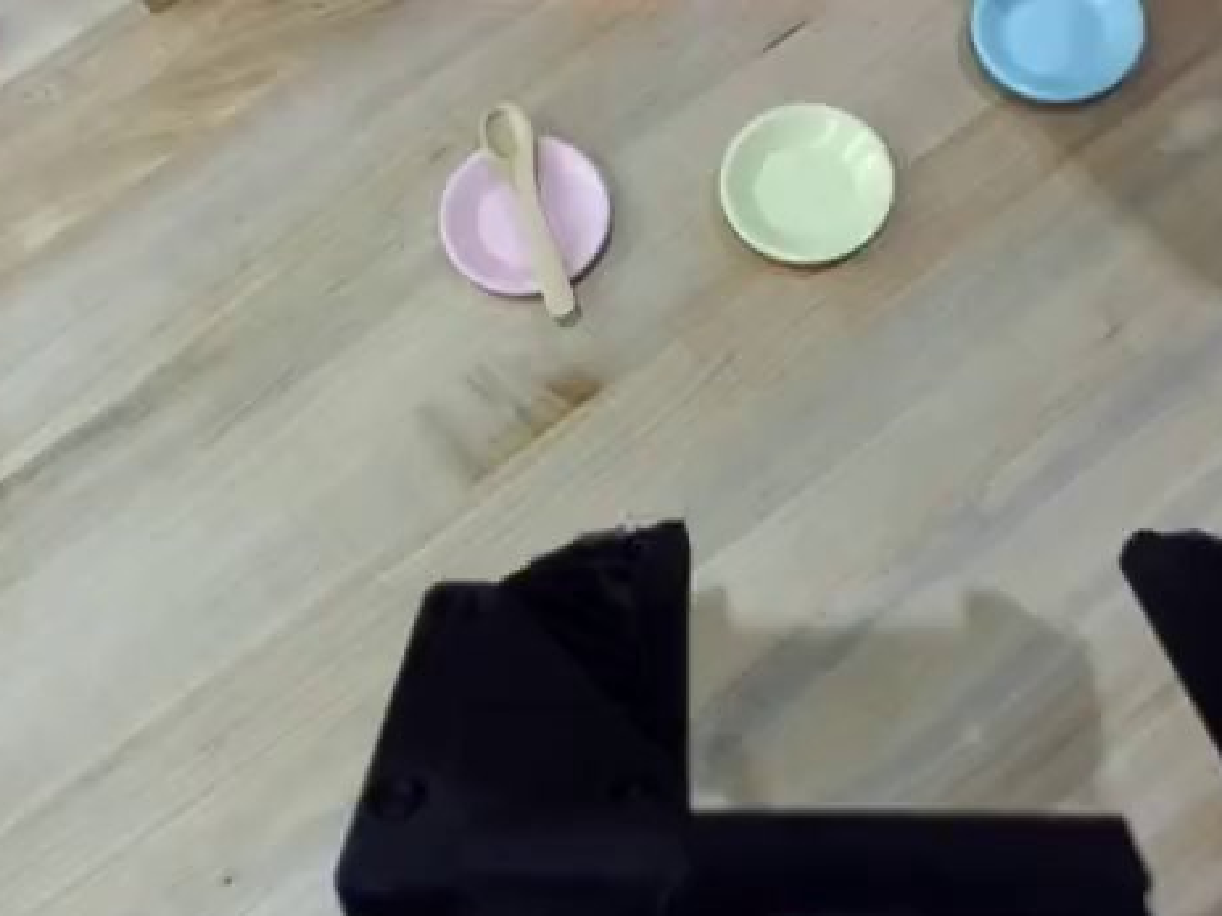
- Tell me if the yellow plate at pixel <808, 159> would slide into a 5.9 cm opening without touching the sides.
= nope
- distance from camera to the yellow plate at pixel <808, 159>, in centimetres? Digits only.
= 44.9
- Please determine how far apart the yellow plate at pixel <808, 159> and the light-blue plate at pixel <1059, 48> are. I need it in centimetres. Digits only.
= 13.0
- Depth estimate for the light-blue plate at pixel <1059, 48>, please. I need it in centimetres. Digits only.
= 45.3
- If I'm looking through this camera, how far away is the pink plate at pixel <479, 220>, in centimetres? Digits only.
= 45.0
